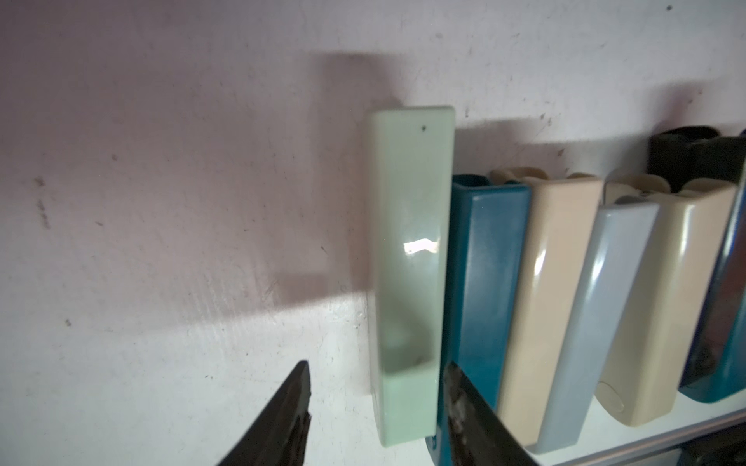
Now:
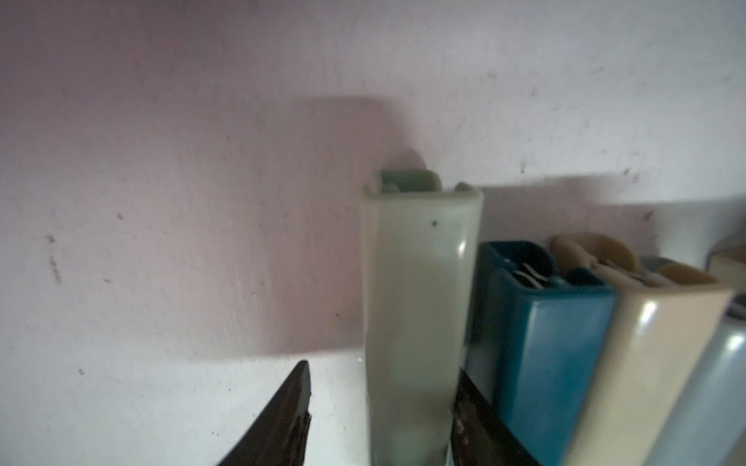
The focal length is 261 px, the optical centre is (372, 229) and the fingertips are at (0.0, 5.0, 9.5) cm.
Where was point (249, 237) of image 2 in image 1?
[241, 176]
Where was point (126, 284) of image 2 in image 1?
[119, 227]
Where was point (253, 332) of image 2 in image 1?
[247, 269]
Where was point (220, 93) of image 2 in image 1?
[214, 43]
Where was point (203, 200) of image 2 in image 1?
[197, 141]
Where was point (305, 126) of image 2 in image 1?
[290, 74]
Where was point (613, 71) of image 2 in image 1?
[526, 36]
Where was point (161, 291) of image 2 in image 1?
[155, 232]
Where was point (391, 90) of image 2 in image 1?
[360, 46]
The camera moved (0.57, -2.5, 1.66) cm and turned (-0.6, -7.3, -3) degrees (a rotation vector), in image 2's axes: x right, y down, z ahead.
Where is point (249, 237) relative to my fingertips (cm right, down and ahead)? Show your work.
In image 1: (241, 176)
Lens distortion: small
With the camera's turn undone = (241, 176) rotated by (0.6, 7.3, 3) degrees = (283, 170)
Parallax in y = 170 - 237 = -67 px
Pixels from centre = 170 - 229 = -59 px
Depth = (focal length × move down - pixels from centre × move ahead) / parallax = (261 × (-2.5) - (-59) × 1.66) / (-67) = (-652.5 - (-97.94)) / (-67) = -554.56 / (-67) = 8.3 cm
Right of the camera = (x - centre x) × depth / focal length = (249 - 372) × 8.3 / 261 = -3.9 cm
Down from the camera = (y - centre y) × depth / focal length = (237 - 229) × 8.3 / 261 = 0.3 cm
From the fingertips = (right, down, depth) - fingertips = (-3.9, 0.3, 8.3) - (0.0, 5.0, 9.5) = (-3.9, -4.7, -1.2) cm
Would the fingertips close on that exact spot? no
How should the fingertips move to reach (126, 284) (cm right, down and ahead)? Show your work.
In image 1: (119, 227)
Lens distortion: small
With the camera's turn undone = (119, 227) rotated by (0.6, 7.3, 3) degrees = (177, 214)
Parallax in y = 214 - 284 = -70 px
Pixels from centre = 214 - 229 = -15 px
Depth = (focal length × move down - pixels from centre × move ahead) / parallax = (261 × (-2.5) - (-15) × 1.66) / (-70) = (-652.5 - (-24.9)) / (-70) = -627.6 / (-70) = 9.0 cm
Right of the camera = (x - centre x) × depth / focal length = (126 - 372) × 9.0 / 261 = -8.5 cm
Down from the camera = (y - centre y) × depth / focal length = (284 - 229) × 9.0 / 261 = 1.9 cm
From the fingertips = (right, down, depth) - fingertips = (-8.5, 1.9, 9.0) - (0.0, 5.0, 9.5) = (-8.5, -3.1, -0.5) cm
Would the fingertips close on that exact spot? no
